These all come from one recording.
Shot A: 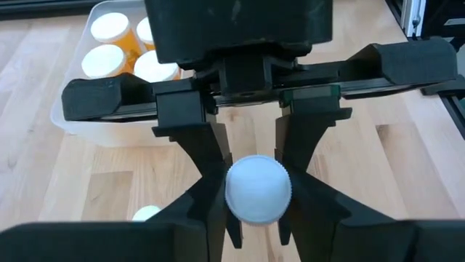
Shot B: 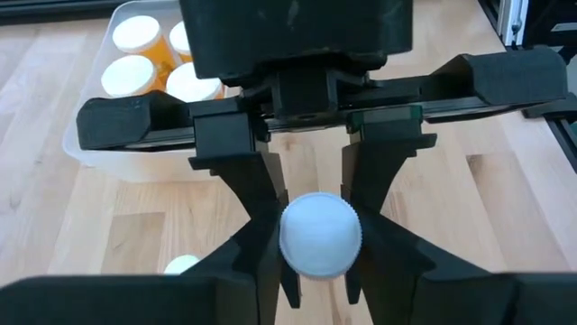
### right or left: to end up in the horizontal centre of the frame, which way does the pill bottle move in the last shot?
Right.

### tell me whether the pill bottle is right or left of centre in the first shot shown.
Left.

